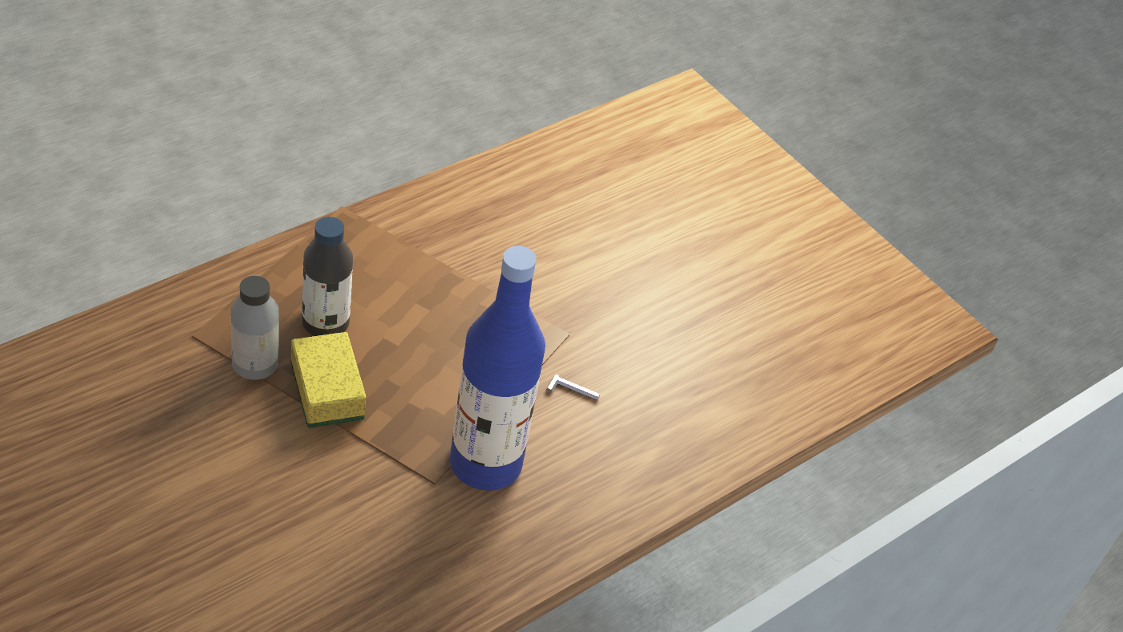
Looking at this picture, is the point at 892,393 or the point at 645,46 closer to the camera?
the point at 892,393

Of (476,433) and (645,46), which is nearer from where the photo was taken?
(476,433)

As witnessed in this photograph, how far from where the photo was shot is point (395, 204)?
190.8cm

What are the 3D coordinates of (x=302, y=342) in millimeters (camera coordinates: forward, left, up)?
(1692, 272, -27)

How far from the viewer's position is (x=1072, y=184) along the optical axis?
3.179 m

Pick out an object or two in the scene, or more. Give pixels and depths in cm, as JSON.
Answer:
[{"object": "hex key", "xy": [571, 386], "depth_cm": 174.7}, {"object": "bottle", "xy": [327, 280], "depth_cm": 168.3}]

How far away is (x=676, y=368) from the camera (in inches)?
70.58

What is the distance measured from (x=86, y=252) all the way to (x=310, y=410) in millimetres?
1210

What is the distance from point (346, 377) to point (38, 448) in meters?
0.313

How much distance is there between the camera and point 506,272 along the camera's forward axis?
4.747 feet

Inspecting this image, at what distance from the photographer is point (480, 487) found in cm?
163.9

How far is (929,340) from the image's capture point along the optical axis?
1.876m

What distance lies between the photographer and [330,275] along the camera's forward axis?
1.678m

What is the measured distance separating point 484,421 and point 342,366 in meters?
0.198

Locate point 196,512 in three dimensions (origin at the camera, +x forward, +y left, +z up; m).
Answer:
(1.580, 0.358, -0.192)

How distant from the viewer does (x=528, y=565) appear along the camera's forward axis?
5.218ft

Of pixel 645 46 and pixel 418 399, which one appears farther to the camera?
pixel 645 46

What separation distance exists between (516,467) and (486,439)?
7.1 cm
